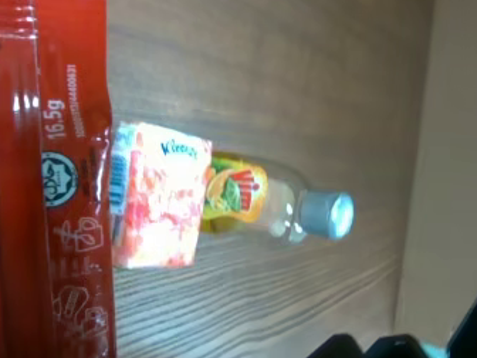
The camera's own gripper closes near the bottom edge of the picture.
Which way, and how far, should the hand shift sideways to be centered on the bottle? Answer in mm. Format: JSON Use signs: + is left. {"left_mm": 6}
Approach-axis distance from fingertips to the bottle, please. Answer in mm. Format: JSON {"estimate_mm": 215}
